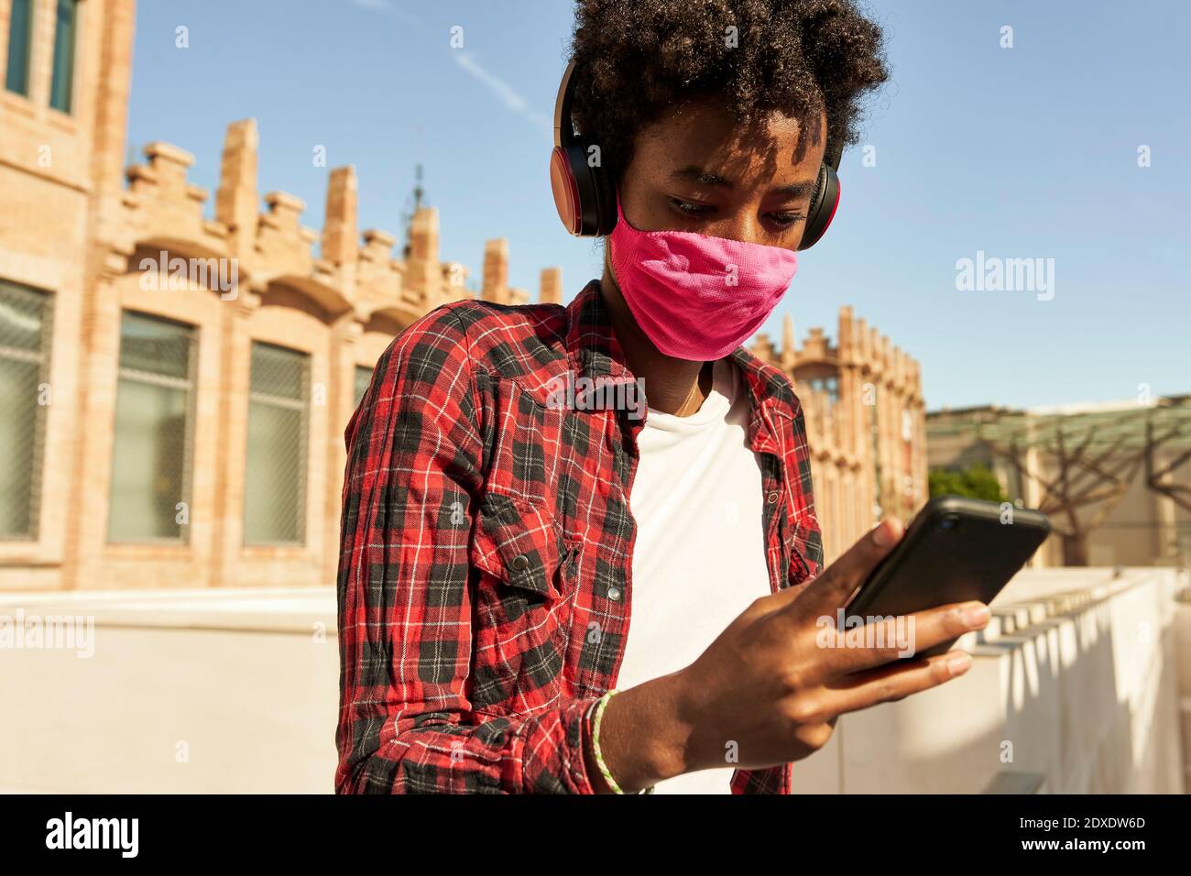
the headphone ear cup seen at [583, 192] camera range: 103.0 cm
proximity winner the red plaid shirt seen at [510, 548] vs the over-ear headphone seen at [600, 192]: the red plaid shirt
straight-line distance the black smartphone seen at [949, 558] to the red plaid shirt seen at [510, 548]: 27.1 cm
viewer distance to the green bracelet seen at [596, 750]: 73.6 cm
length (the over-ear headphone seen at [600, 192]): 21.7 cm
